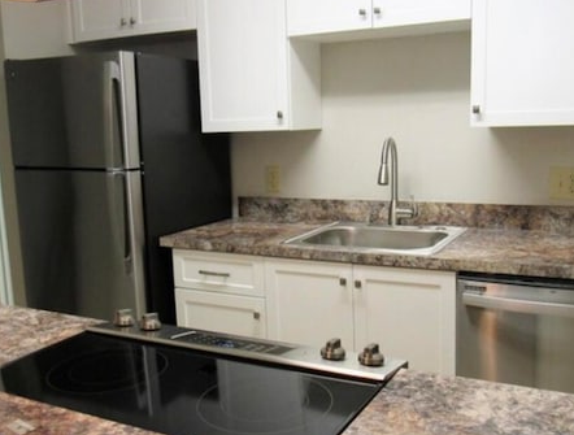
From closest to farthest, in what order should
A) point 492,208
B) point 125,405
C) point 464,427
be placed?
point 464,427 < point 125,405 < point 492,208

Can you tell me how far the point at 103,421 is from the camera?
1.01 metres

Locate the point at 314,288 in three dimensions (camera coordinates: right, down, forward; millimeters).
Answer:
(107, 275, 2450)

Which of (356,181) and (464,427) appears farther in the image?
(356,181)

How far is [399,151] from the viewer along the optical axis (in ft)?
9.47

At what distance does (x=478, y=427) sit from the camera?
37.3 inches

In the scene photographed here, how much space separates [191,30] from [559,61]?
5.22ft

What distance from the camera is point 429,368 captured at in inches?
89.7

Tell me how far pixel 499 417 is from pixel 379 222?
199cm

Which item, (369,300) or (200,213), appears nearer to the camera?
(369,300)

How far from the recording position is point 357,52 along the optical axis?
9.61 feet

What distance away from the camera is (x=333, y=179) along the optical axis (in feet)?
10.1

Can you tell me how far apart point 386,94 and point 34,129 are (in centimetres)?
161

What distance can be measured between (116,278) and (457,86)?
169 cm

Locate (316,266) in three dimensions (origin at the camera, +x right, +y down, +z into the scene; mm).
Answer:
(111, 188, 2430)

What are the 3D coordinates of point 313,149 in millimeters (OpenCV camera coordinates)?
(129, -327, 3101)

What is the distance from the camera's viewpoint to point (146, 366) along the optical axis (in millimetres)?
1304

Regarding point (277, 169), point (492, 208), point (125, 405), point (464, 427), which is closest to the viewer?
point (464, 427)

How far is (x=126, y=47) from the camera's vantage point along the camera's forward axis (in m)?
3.47

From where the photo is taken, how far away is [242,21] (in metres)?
2.77

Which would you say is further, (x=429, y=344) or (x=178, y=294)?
(x=178, y=294)

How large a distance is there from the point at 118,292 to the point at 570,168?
196cm

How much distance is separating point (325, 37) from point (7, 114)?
1.73m
